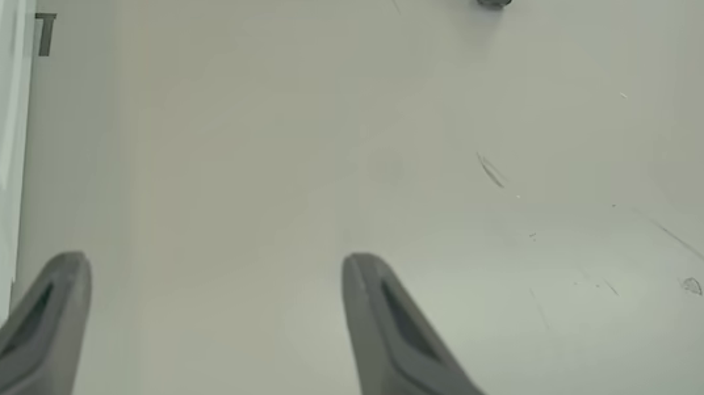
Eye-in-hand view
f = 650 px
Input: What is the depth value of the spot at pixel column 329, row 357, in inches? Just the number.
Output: 19.2
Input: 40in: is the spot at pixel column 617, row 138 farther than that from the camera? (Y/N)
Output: N.
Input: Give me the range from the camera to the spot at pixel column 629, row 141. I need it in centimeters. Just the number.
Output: 75.4
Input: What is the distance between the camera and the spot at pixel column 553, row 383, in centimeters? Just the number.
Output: 53.0
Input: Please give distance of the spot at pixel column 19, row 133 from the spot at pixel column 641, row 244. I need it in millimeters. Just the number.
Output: 555
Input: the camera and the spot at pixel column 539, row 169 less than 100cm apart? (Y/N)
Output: Y.
